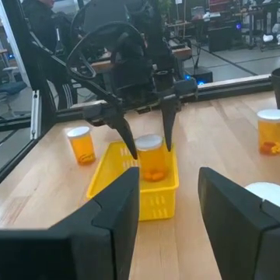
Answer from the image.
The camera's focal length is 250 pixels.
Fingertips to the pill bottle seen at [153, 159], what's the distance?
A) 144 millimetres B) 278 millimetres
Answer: B)
